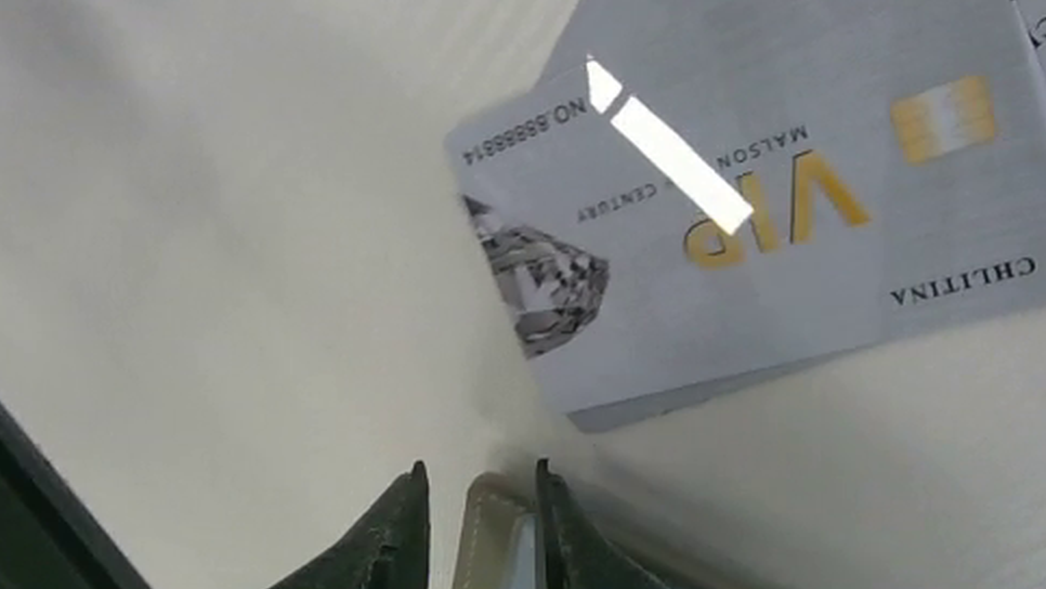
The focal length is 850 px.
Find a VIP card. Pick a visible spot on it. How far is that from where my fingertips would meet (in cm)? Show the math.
Where the fingertips would meet: pixel (480, 491), depth ≈ 14.9 cm
VIP card: pixel (804, 178), depth ≈ 12.4 cm
Forward = object depth - fingertip depth = 12.4 - 14.9 = -2.5 cm
Right of the fingertips ≈ 4.8 cm
Down from the fingertips ≈ -4.9 cm
Straight-line distance = sqrt(forward^2 + right^2 + down^2) = sqrt((-2.5)^2 + 4.8^2 + (-4.9)^2) = 7.3 cm
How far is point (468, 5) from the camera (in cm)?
14.1
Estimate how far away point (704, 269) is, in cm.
13.6
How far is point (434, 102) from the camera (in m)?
0.151
